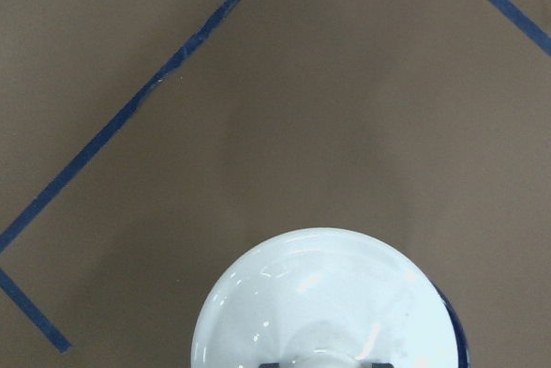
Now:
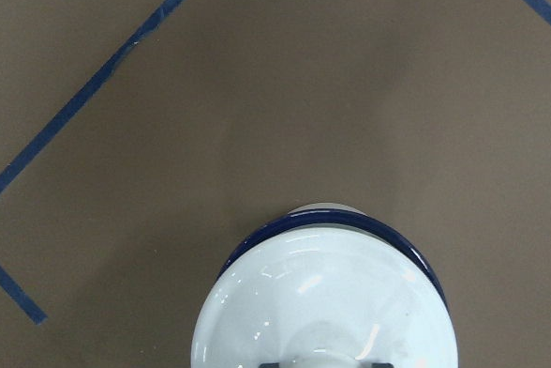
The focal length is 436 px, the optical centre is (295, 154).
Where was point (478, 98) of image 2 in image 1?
[489, 133]
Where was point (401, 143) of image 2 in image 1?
[416, 176]
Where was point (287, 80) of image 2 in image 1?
[305, 115]
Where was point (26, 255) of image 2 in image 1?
[52, 286]
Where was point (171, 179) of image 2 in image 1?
[194, 211]
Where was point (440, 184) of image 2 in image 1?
[454, 216]
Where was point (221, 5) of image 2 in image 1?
[242, 44]
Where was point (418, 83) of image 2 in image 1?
[431, 118]
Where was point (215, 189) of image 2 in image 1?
[237, 221]
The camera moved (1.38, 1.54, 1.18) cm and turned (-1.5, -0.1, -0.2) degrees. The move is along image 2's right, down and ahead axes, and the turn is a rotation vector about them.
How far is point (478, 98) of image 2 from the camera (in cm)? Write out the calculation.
In image 1: (489, 133)
Lens distortion: small
Without the rotation = (489, 133) rotated by (1.5, 0.1, 0.2) degrees = (490, 122)
Shift in y = 122 - 98 = 24 px
Pixels from centre = 122 - 154 = -32 px
Depth = (focal length * move down - pixels from centre * move ahead) / shift = (436 * 1.54 - (-32) * 1.18) / 24 = (671.44 - (-37.76)) / 24 = 709.2 / 24 = 29.6 cm
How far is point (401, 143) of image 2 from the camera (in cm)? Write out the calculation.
In image 1: (416, 176)
Lens distortion: small
Without the rotation = (416, 176) rotated by (1.5, 0.1, 0.2) degrees = (417, 165)
Shift in y = 165 - 143 = 22 px
Pixels from centre = 165 - 154 = 11 px
Depth = (focal length * move down - pixels from centre * move ahead) / shift = (436 * 1.54 - 11 * 1.18) / 22 = (671.44 - 12.98) / 22 = 658.46 / 22 = 29.9 cm
